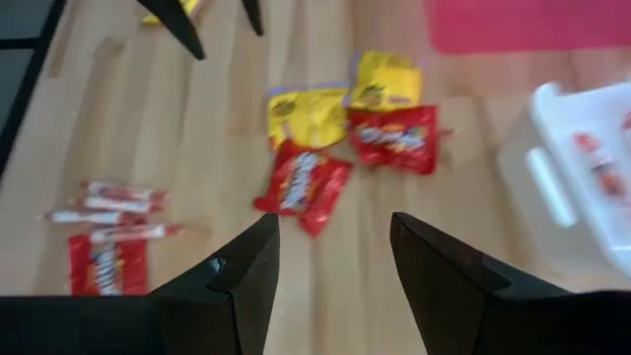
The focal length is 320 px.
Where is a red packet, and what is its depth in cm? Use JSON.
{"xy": [108, 265], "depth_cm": 27.9}
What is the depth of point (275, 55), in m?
0.356
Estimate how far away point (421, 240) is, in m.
0.088
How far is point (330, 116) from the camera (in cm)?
30.6
